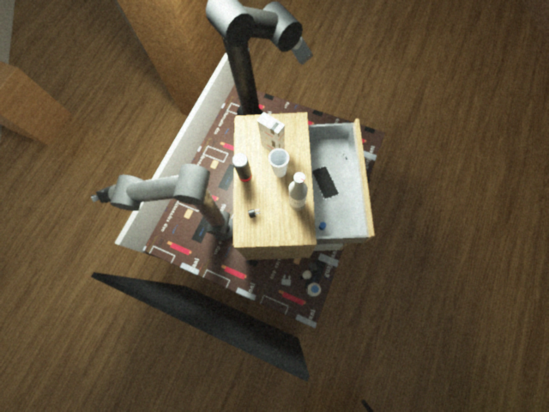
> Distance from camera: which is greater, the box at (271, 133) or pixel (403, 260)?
Pixel (403, 260) is further.
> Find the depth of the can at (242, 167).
I'd say 3.2 feet.
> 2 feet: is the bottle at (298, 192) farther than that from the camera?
Yes
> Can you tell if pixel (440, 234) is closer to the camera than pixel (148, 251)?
No
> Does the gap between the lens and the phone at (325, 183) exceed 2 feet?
Yes
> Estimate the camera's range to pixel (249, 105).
4.0 feet from the camera.
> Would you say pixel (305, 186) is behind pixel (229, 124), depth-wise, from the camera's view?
No
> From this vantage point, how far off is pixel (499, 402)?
That's 6.0 feet.
